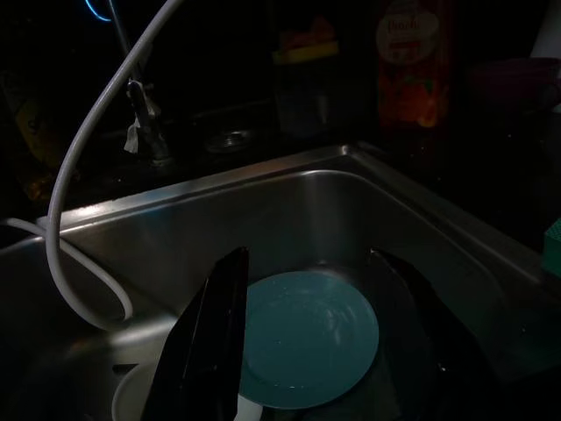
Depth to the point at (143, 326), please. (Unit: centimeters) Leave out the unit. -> 49.2
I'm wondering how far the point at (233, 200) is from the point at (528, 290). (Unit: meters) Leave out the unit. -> 0.342
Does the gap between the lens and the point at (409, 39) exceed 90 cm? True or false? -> False.
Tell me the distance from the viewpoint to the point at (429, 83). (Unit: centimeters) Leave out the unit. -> 42.8
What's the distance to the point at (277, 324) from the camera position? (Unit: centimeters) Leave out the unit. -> 47.7
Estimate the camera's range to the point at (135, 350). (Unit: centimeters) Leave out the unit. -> 47.7
